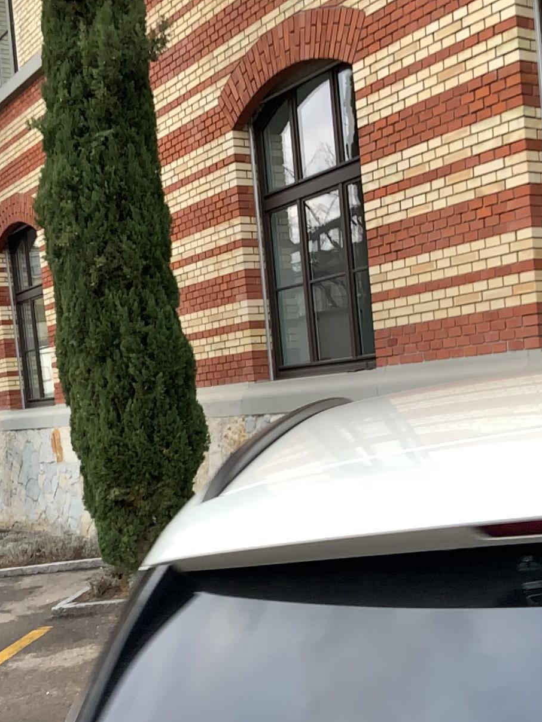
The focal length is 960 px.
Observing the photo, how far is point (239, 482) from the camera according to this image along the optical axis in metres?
1.14

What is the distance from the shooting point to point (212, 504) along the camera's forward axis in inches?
40.7

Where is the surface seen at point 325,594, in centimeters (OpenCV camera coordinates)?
(5, 21, 87)

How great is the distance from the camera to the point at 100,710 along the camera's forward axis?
898 mm

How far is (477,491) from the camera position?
834 mm

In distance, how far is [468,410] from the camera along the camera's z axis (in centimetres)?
122

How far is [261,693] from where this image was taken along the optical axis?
810mm

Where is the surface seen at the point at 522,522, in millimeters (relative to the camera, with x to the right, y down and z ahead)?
(203, 131, 771)

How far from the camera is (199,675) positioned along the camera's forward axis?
2.82 feet

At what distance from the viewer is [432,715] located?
28.8 inches

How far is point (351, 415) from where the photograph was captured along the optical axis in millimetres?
1434
